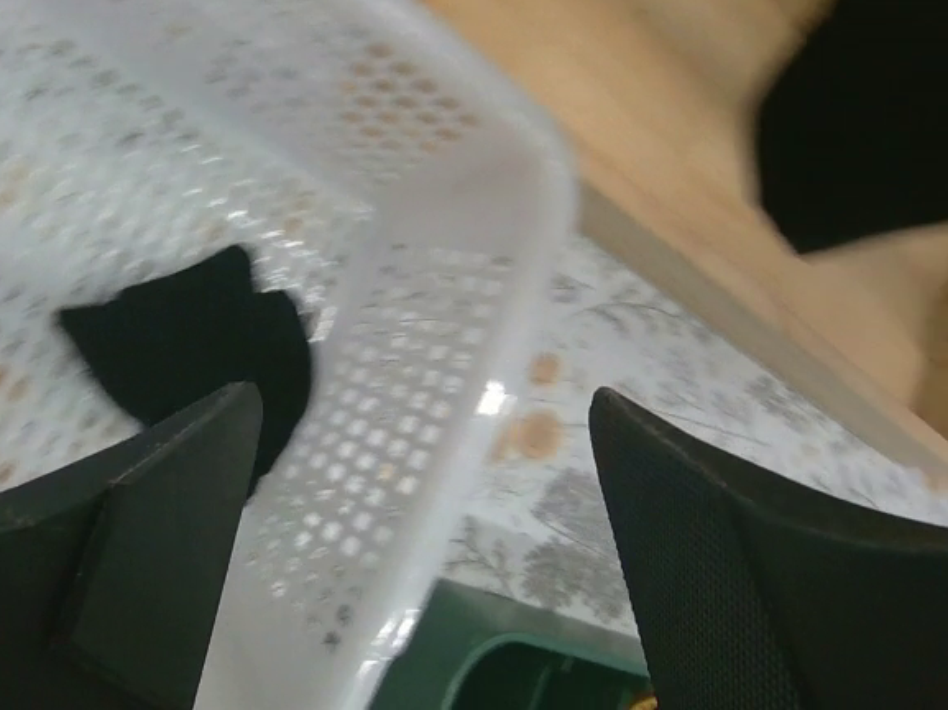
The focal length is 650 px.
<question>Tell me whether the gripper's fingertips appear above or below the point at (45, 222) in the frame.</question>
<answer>below</answer>
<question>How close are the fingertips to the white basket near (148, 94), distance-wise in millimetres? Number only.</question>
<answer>204</answer>
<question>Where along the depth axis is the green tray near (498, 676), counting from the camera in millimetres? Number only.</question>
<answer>320</answer>
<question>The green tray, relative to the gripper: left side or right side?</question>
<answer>right</answer>
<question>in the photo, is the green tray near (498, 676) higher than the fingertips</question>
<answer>no</answer>
